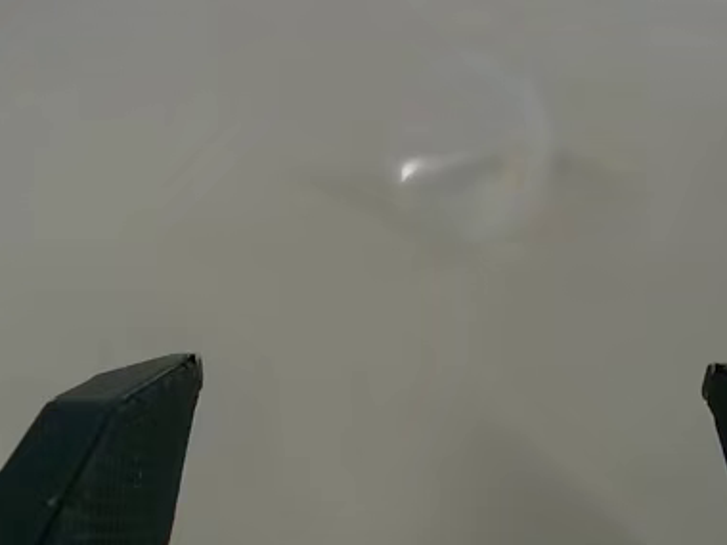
Question: At what distance from the camera does the spot at pixel [192, 394] appear? Give it in cm. Return JSON.
Answer: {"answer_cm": 9.9}

Question: From where the camera stands, is the spot at pixel [163, 370] or the spot at pixel [31, 469] closer? Return JSON.
Answer: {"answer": "spot at pixel [31, 469]"}

Question: Please report the distance between the lens and the spot at pixel [104, 479]. Give it in cm. Return JSON.
Answer: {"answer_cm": 6.9}

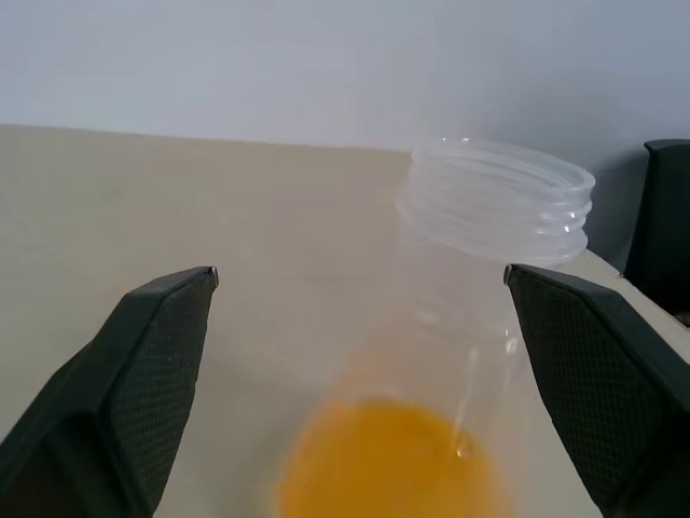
Question: At what distance from the camera does the spot at pixel [543, 341] appear? Give it in cm. Return JSON.
Answer: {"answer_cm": 8.5}

Question: From where the camera stands, is the spot at pixel [660, 235] or the spot at pixel [620, 428] closer? Return JSON.
Answer: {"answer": "spot at pixel [620, 428]"}

Question: Please report the distance between the lens and the spot at pixel [146, 475]. Give it in cm. Return JSON.
Answer: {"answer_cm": 6.4}

